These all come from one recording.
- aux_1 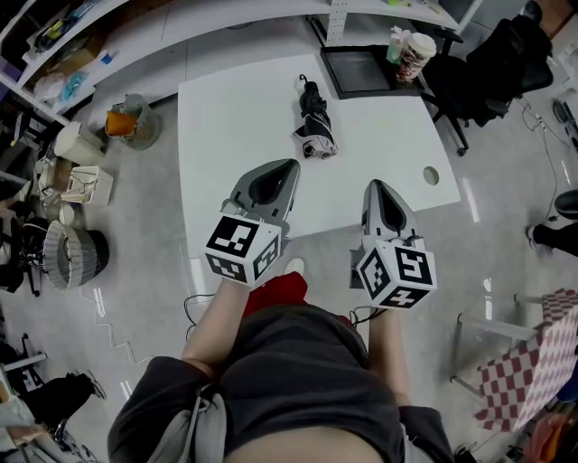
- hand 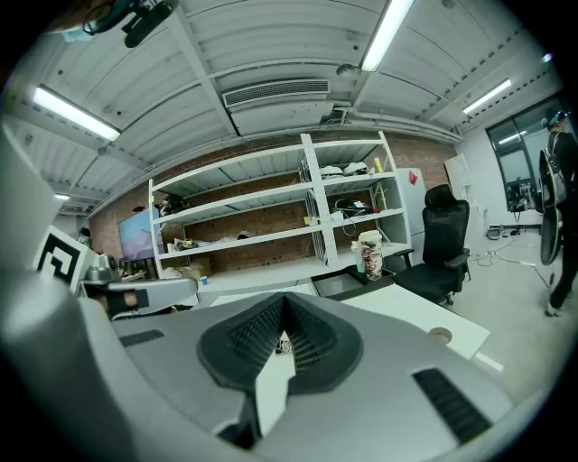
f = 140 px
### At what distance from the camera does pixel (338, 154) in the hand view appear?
around 156 cm

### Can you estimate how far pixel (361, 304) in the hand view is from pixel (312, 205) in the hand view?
around 155 cm

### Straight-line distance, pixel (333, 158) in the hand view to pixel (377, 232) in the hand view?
around 152 cm

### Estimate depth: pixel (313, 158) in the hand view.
around 127 cm

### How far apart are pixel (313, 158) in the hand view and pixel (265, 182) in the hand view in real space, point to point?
around 86 cm

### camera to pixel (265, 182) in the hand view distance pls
around 190 cm

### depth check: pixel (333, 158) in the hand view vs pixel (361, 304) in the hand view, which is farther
pixel (333, 158) in the hand view

